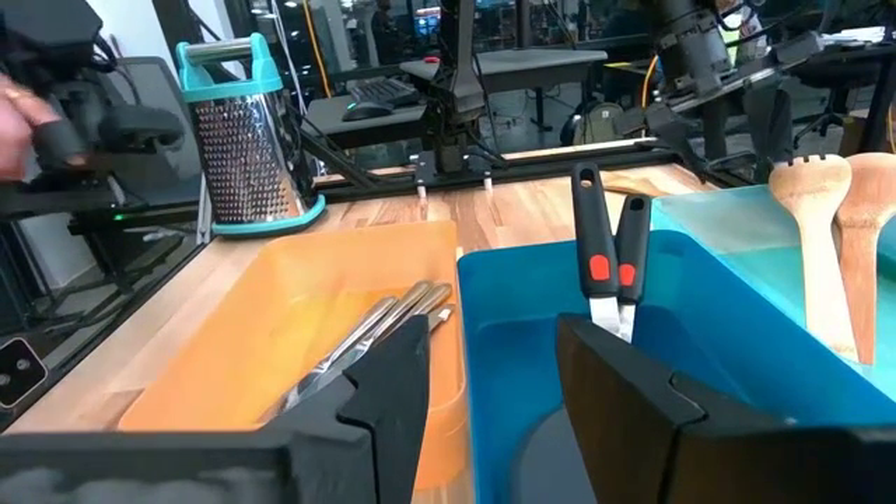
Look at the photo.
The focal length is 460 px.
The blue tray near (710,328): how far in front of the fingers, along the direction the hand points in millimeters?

191

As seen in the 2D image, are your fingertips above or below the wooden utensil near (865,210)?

below

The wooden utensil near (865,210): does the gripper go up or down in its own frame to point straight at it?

down

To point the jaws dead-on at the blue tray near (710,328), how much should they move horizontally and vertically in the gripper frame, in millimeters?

172 right, then 108 down

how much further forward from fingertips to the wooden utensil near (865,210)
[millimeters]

241

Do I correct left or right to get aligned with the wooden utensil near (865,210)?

right

